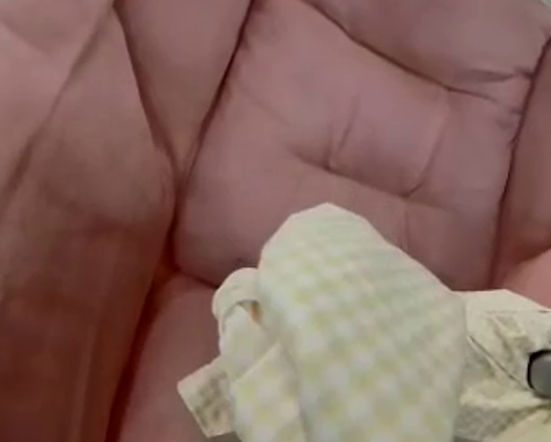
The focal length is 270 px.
In camera coordinates, the spot at pixel <458, 85> has a depth of 11 in.
The spot at pixel <187, 351> lies at a distance from the spot at pixel <458, 85> of about 16 in.
The spot at pixel <384, 110> sits 11 in from the camera.
In camera coordinates, the spot at pixel <146, 63> has a depth of 8 in.
From where the picture was taken, the spot at pixel <241, 133> is about 10 in away.
Checking the spot at pixel <187, 351> against the spot at pixel <103, 189>, the farther from the camera turns out to be the spot at pixel <187, 351>.
